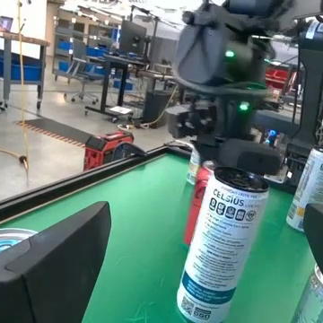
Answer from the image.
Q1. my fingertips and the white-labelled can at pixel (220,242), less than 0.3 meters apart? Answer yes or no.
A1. yes

